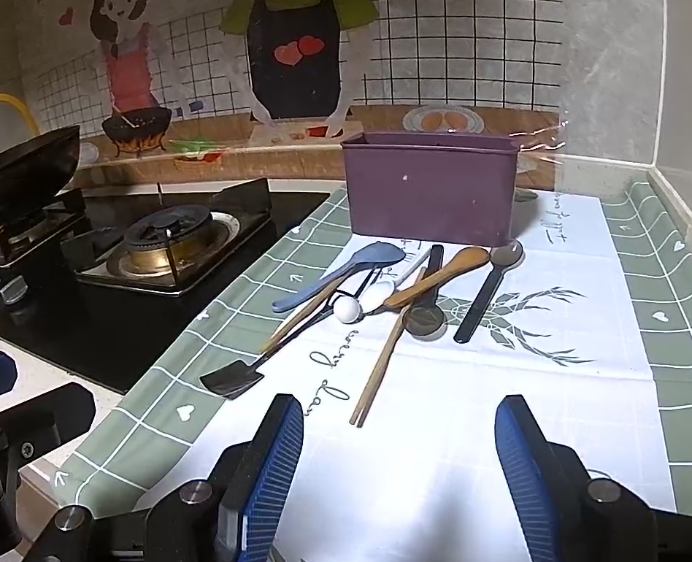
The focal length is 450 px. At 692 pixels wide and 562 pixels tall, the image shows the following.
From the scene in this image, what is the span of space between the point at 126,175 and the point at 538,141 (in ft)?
2.671

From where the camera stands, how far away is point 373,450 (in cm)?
25.9

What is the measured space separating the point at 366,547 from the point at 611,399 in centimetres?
18.9

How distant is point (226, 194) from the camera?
1.816 feet

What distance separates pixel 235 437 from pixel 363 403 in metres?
0.090

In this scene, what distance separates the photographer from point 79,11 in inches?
28.73

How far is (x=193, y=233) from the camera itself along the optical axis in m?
0.506

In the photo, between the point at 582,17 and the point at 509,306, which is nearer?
the point at 509,306

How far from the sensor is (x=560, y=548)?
6.0 centimetres

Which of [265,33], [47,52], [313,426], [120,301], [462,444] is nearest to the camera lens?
[462,444]

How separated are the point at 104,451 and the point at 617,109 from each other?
27.16 inches

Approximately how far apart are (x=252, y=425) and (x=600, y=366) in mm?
253

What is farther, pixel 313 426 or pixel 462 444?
pixel 313 426

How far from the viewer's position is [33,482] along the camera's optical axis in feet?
0.857

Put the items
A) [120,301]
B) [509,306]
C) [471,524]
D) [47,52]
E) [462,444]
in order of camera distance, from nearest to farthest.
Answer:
[471,524] < [462,444] < [509,306] < [120,301] < [47,52]

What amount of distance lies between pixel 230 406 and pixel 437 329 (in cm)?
17.2

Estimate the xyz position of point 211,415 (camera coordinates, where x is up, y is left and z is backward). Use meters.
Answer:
(-0.094, 0.097, -0.300)

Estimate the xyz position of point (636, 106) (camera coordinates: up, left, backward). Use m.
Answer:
(0.246, -0.393, -0.491)

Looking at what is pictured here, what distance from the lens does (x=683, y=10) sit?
34.5 centimetres

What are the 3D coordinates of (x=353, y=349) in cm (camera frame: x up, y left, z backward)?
(-5.3, -0.6, -34.5)

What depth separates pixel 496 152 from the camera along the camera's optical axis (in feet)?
1.347

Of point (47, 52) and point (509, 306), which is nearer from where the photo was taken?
point (509, 306)

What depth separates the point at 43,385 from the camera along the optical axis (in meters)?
0.340
